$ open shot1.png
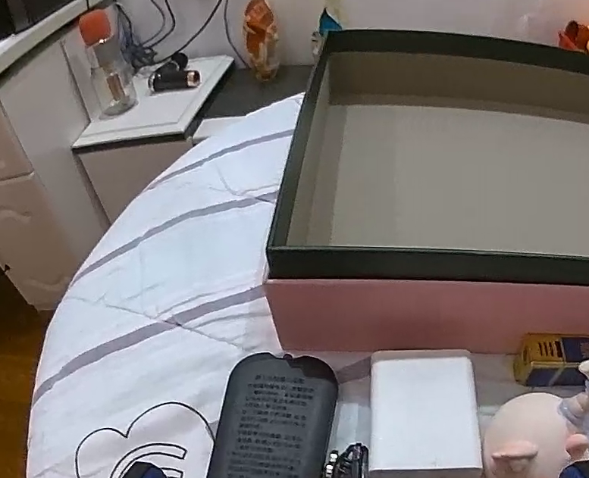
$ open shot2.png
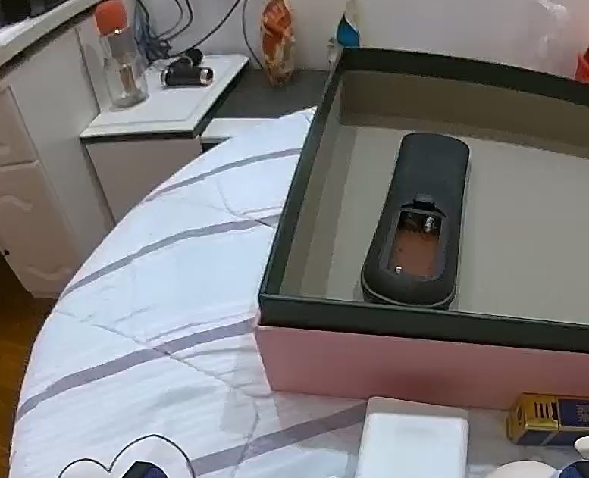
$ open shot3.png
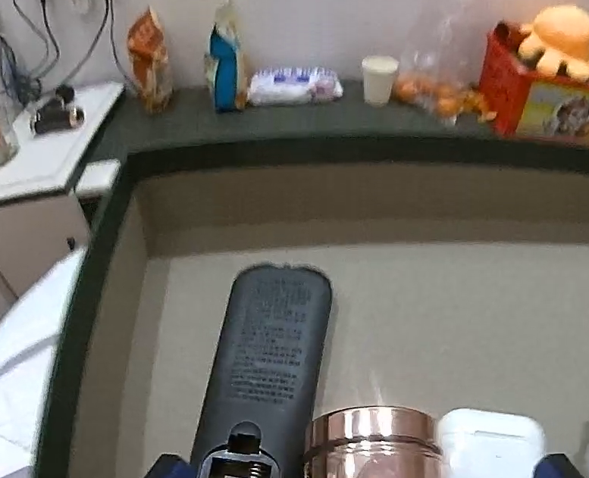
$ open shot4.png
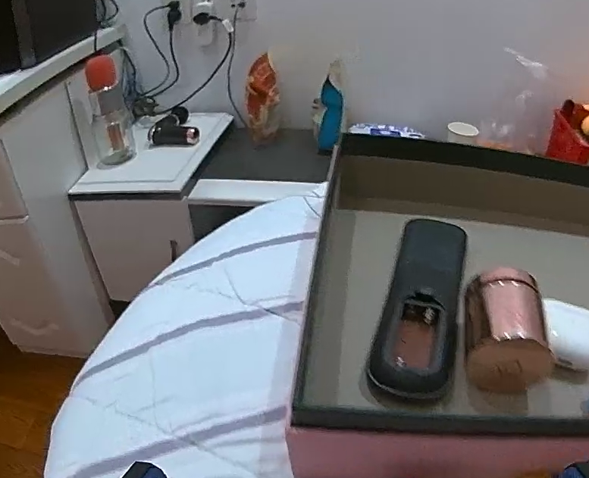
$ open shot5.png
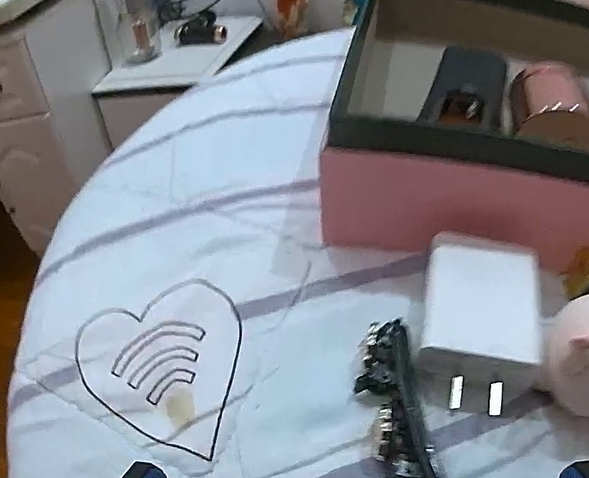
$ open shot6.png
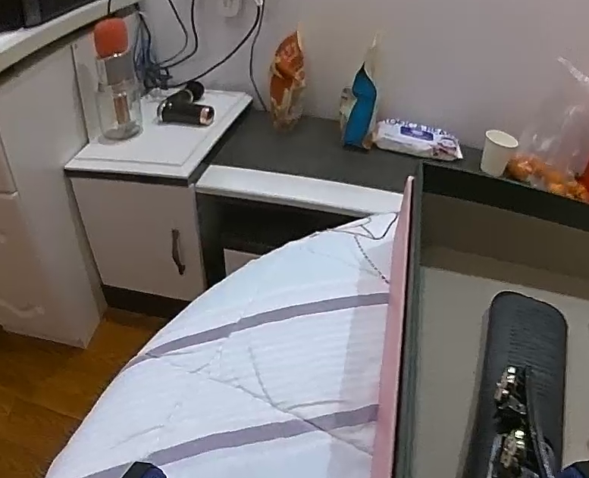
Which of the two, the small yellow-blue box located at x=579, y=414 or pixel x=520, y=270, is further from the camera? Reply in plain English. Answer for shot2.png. Pixel x=520, y=270 is deeper.
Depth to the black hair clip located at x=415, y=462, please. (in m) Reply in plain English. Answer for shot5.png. I'd estimate 0.117 m.
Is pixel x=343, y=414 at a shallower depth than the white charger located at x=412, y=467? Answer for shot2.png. no
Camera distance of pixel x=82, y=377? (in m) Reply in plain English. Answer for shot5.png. It's about 0.152 m away.
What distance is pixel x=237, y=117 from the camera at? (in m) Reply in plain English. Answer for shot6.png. Close to 1.050 m.
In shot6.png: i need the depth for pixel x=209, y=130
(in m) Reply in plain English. The depth is 0.973 m.
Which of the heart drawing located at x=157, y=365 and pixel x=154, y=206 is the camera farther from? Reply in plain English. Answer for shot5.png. The more distant is pixel x=154, y=206.
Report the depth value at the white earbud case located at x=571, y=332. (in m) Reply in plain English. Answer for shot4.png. Somewhere near 0.226 m.
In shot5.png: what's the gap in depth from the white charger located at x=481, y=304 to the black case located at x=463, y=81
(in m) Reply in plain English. It's 0.111 m farther away.
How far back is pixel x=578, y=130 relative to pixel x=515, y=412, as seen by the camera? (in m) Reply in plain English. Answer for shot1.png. That's about 0.173 m.
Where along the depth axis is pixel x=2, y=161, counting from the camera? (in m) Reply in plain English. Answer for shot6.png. Looks like 0.720 m.
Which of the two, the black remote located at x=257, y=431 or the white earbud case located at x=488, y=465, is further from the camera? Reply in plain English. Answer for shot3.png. The black remote, it's more distant.
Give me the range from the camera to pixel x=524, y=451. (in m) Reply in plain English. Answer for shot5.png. It's roughly 0.121 m from the lens.
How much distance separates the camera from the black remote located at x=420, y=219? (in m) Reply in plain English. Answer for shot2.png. The depth is 0.238 m.
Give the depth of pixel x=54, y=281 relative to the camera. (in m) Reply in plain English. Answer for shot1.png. The camera is 1.124 m from pixel x=54, y=281.
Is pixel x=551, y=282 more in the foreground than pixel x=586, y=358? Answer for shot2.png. no
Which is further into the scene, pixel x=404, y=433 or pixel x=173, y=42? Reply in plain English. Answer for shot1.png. Pixel x=173, y=42 is further.
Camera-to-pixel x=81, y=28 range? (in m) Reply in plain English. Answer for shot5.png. Around 0.894 m.
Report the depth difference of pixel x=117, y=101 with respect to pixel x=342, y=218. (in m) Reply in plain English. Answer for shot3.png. Around 0.789 m deeper.
